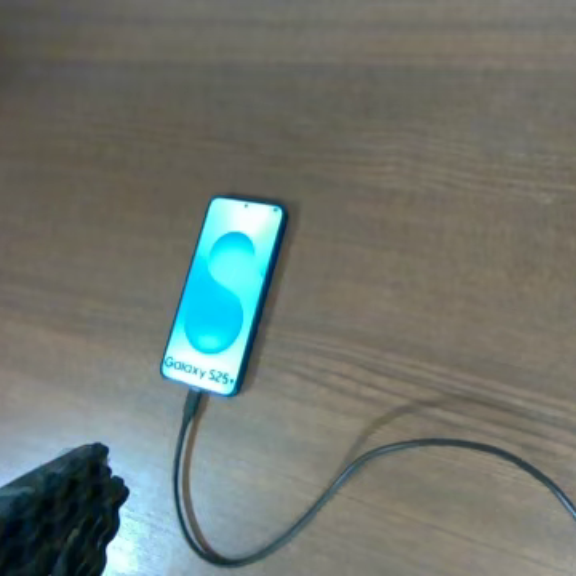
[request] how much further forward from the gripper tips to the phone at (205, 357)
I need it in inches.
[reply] About 11.1 inches along the axis.
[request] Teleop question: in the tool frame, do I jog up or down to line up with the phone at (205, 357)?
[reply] For pointing at the phone at (205, 357), the required vertical shift in the tool frame is down.
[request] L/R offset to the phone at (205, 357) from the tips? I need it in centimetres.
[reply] 12.8 centimetres left to line up with the phone at (205, 357).
